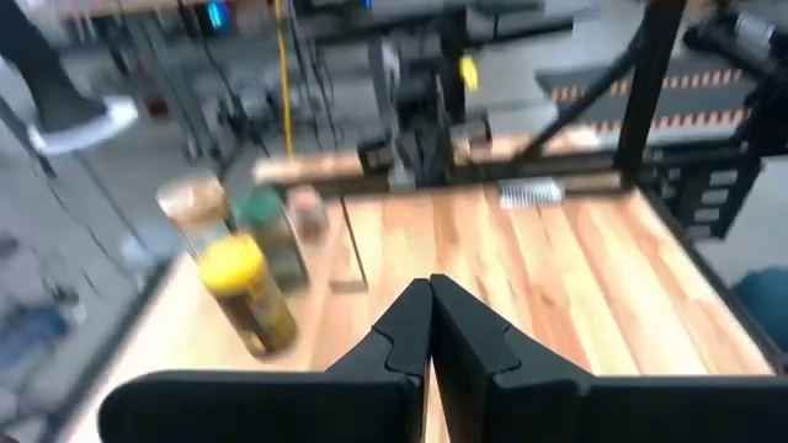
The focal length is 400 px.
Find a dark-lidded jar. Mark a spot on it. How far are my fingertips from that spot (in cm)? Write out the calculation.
Where the fingertips would meet: pixel (434, 295), depth ≈ 11.0 cm
Dark-lidded jar: pixel (261, 219), depth ≈ 35.4 cm
Ahead = object depth − fingertip depth = 35.4 − 11.0 = 24.4 cm
Right of the fingertips ≈ -13.1 cm
Down from the fingertips ≈ -2.4 cm
Total distance = √(ahead² + right² + down²) = √(24.4² + (-13.1)² + (-2.4)²) = 27.8 cm
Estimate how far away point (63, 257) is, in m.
2.06
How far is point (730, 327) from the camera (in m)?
0.48
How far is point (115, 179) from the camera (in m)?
2.65
